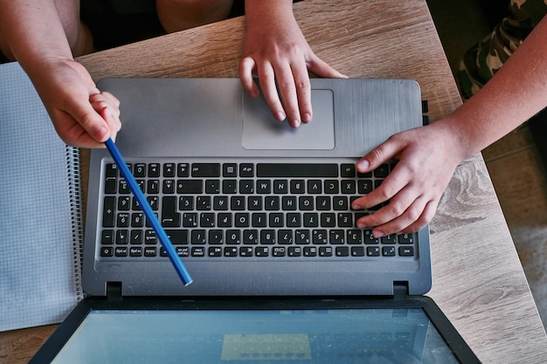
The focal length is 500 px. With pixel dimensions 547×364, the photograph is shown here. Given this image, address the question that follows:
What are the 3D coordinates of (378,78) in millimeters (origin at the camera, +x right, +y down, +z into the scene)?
(132, -129, 624)

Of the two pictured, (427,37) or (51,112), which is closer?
(51,112)

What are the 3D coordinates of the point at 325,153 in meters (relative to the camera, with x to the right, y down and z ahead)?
(0.06, -0.03, 0.60)

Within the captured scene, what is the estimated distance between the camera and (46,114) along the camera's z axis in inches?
24.9

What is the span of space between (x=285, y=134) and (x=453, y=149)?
207mm

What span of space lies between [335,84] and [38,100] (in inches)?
14.9

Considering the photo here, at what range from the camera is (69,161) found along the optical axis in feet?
2.04

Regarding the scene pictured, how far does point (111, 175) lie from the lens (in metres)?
0.59

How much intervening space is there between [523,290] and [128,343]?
468 mm

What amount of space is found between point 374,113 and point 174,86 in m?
0.25

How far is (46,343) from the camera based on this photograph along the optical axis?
491 mm

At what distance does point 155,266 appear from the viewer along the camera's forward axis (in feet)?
1.88

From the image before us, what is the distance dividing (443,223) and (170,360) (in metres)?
0.36

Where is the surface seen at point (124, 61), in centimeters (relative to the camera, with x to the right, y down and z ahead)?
(-20, -16, 65)

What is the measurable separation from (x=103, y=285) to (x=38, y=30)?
12.3 inches

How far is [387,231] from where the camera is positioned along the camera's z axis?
1.90 ft

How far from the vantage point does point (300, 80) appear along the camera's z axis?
2.01 ft

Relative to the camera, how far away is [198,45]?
2.18ft

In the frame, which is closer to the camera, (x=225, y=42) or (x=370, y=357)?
(x=370, y=357)

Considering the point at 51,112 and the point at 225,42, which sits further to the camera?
the point at 225,42

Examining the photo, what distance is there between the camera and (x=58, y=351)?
1.59ft
